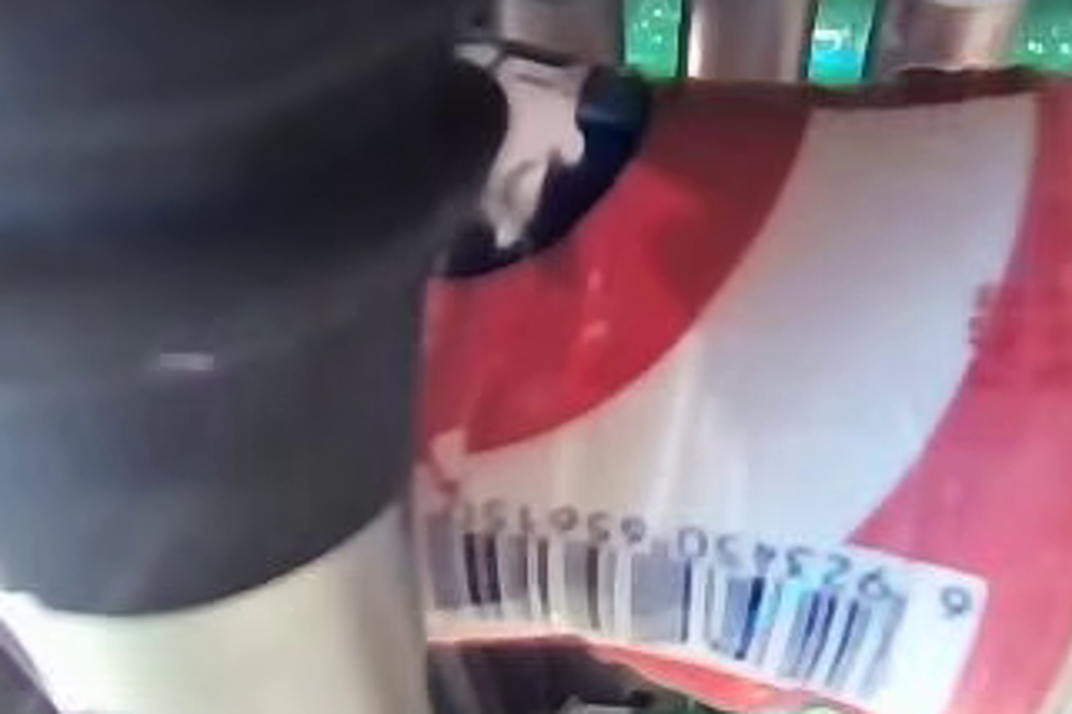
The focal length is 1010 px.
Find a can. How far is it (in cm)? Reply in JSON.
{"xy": [856, 385], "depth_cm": 8.4}
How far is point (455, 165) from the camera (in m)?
0.060
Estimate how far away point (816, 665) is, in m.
0.085
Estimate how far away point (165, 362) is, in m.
0.056
